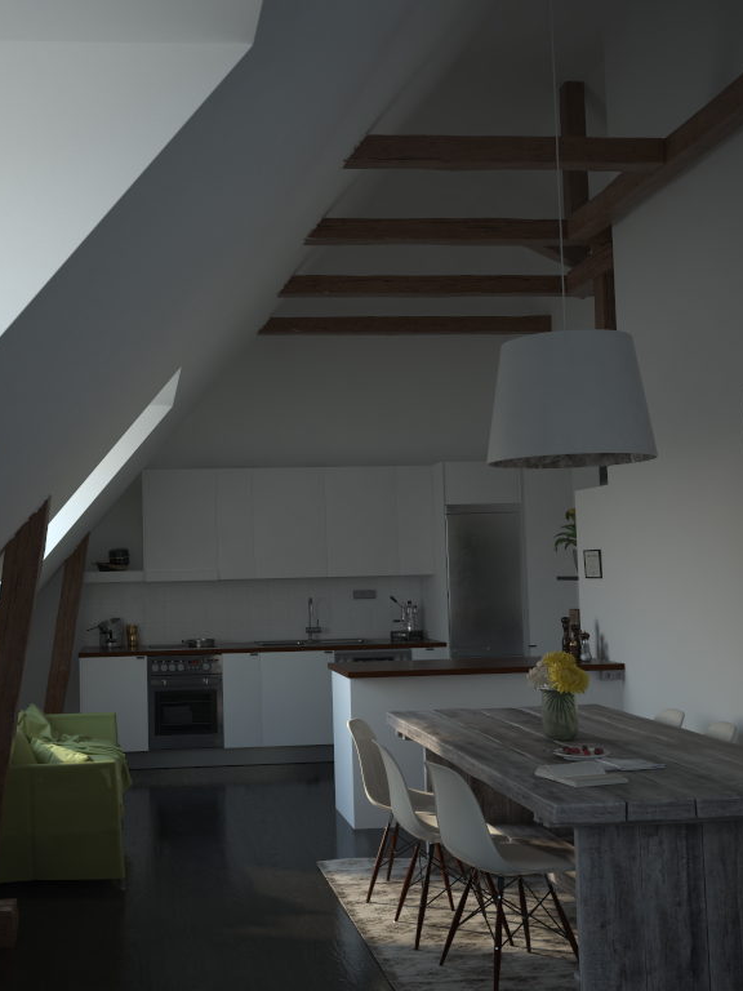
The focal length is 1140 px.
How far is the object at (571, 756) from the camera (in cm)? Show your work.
Endpoints: (548, 753), (599, 756)
Actual span ≈ 19.3 cm
Span in pixels = √((599 - 548)² + (756 - 753)²) = 51 px
Distance = focal length · actual span / span in pixels = 1140 · 19.3 / 51 = 431.4 cm
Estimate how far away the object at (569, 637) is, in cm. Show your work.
Endpoints: (575, 621), (576, 664)
Actual span ≈ 27.1 cm
Span in pixels = √((576 - 575)² + (664 - 621)²) = 43 px
Distance = focal length · actual span / span in pixels = 1140 · 27.1 / 43 = 718.5 cm
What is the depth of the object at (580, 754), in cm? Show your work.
Endpoints: (553, 754), (608, 752)
Actual span ≈ 21.1 cm
Span in pixels = √((608 - 553)² + (754 - 752)²) = 55 px
Distance = focal length · actual span / span in pixels = 1140 · 21.1 / 55 = 437.3 cm
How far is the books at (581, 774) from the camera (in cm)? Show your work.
Endpoints: (535, 772), (627, 780)
Actual span ≈ 31.8 cm
Span in pixels = √((627 - 535)² + (780 - 772)²) = 92 px
Distance = focal length · actual span / span in pixels = 1140 · 31.8 / 92 = 394.0 cm
